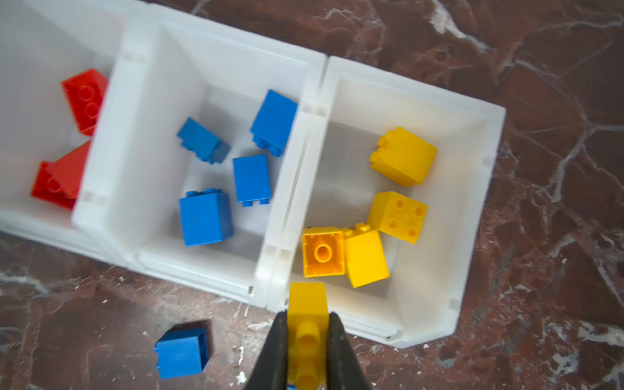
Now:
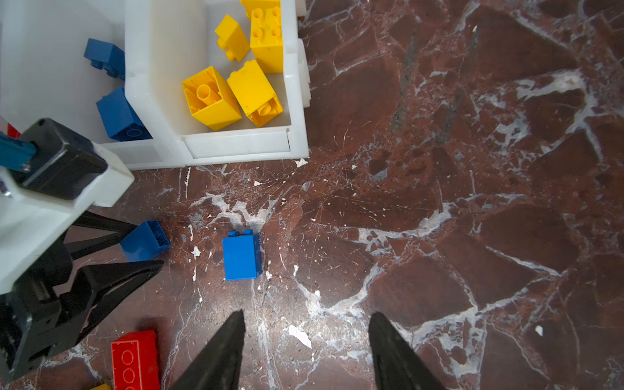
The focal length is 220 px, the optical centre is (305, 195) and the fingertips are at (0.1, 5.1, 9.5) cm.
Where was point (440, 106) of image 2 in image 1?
[516, 319]
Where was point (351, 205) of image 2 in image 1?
[413, 382]
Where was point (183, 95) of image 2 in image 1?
[300, 248]
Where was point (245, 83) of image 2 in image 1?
[363, 254]
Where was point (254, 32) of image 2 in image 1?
[392, 222]
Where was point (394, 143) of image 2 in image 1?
[468, 337]
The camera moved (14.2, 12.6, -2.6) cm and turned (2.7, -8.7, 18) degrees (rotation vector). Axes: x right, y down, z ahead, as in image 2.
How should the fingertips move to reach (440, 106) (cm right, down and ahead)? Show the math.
Same point in image 1: (516, 319)
Lens distortion: small
Corrected for the turn = (516, 319) rotated by (-2.7, 8.7, -18) degrees = (638, 265)
Shift in x = 638 − 440 = 198 px
Pixels from centre = 638 − 305 = 333 px
Depth = (focal length × move right − pixels from centre × move ahead) ÷ shift = (220 × 14.2 − 333 × (-2.6)) ÷ 198 = (3124 − (-865.8)) ÷ 198 = 3989.8 ÷ 198 = 20.2 cm
Right of the camera ≈ 12.5 cm
Down from the camera ≈ -7.6 cm
Offset = (right, down, depth) − fingertips = (12.5, -7.6, 20.2) − (0.1, 5.1, 9.5) = (12.4, -12.7, 10.7) cm
Between the fingers? no
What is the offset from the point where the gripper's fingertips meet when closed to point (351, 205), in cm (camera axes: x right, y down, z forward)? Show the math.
Same point in image 1: (413, 382)
Lens distortion: small
Corrected for the turn = (413, 382) rotated by (-2.7, 8.7, -18) degrees = (529, 369)
Shift in x = 529 − 351 = 178 px
Pixels from centre = 529 − 305 = 224 px
Depth = (focal length × move right − pixels from centre × move ahead) ÷ shift = (220 × 14.2 − 224 × (-2.6)) ÷ 178 = (3124 − (-582.4)) ÷ 178 = 3706.4 ÷ 178 = 20.8 cm
Right of the camera = (x − centre x) × depth ÷ focal length = (351 − 305) × 20.8 ÷ 220 = 4.3 cm
Down from the camera = (y − centre y) × depth ÷ focal length = (205 − 195) × 20.8 ÷ 220 = 0.9 cm
Offset = (right, down, depth) − fingertips = (4.3, 0.9, 20.8) − (0.1, 5.1, 9.5) = (4.2, -4.2, 11.3) cm
Between the fingers? no
